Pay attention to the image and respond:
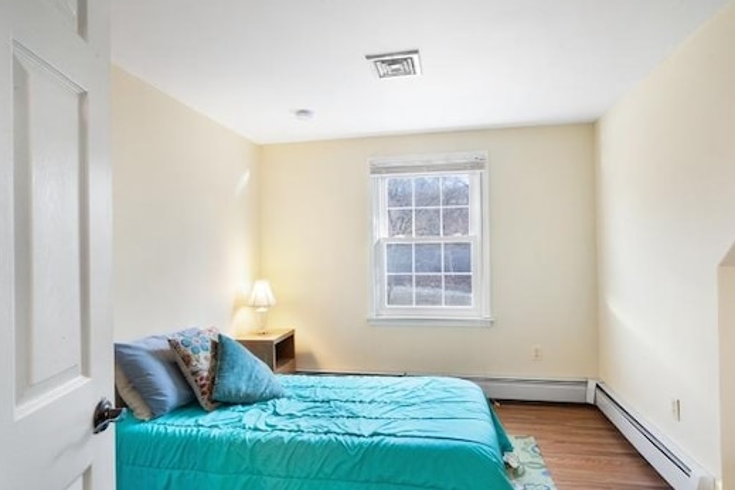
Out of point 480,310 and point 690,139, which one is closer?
point 690,139

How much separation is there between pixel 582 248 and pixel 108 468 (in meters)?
3.38

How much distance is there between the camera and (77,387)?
88 cm

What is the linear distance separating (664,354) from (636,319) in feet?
1.31

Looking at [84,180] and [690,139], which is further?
[690,139]

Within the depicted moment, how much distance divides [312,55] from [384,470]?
197 centimetres

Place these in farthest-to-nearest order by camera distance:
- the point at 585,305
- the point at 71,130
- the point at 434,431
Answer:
the point at 585,305
the point at 434,431
the point at 71,130

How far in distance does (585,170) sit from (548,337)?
1.38 metres

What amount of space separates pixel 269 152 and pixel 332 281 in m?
1.32

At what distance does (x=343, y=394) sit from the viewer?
243 centimetres

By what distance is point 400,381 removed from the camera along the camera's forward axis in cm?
263

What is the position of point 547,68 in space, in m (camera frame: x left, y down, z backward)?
(-1.01, -0.98, -2.35)

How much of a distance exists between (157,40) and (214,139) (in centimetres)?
121

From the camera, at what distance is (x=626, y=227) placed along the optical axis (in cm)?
279

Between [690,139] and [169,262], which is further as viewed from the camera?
[169,262]

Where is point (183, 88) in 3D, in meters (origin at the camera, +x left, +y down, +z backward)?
(1.11, -0.95, -2.62)

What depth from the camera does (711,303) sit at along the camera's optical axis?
73.2 inches

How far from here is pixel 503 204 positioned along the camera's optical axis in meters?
3.51

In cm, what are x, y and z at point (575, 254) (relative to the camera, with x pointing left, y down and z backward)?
(-169, 8, -339)

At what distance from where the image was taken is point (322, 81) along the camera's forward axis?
8.22 ft

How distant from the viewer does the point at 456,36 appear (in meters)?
2.00

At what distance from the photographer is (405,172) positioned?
367cm

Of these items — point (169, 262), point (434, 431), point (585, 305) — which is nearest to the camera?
point (434, 431)
